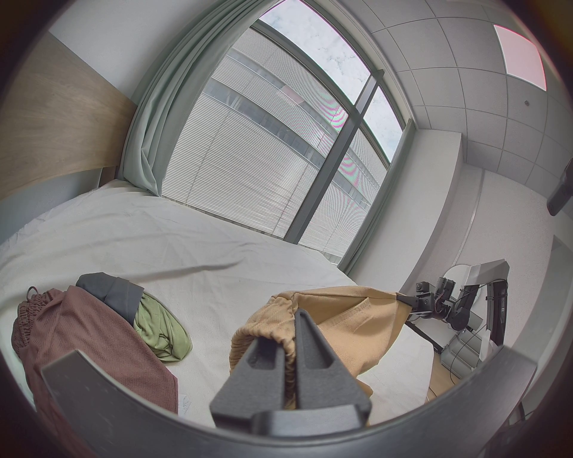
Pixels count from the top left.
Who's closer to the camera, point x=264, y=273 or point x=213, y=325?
Point x=213, y=325.

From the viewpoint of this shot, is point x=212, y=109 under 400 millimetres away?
No.

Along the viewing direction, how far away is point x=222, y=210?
Approx. 1182 millimetres.

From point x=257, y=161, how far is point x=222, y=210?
Approx. 482 millimetres.

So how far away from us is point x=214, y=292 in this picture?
Approx. 421 millimetres.

